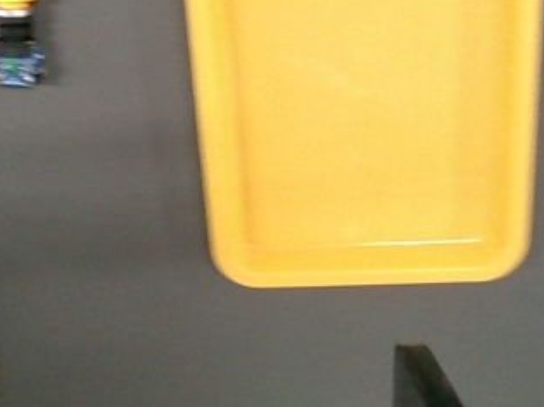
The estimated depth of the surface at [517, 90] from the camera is 21.1 inches.
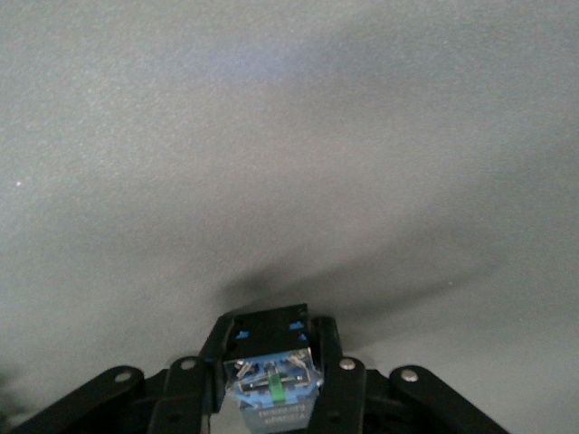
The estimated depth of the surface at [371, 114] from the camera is 5.0 inches.
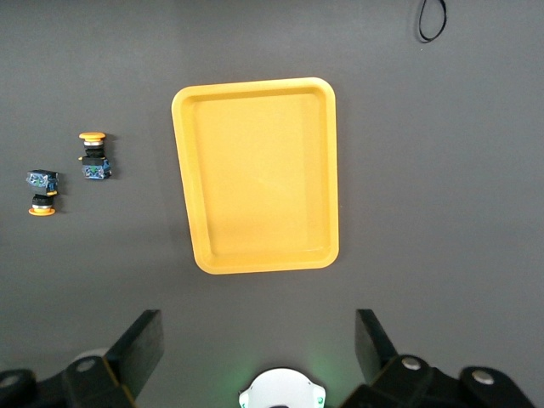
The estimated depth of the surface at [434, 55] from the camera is 20.9 inches.
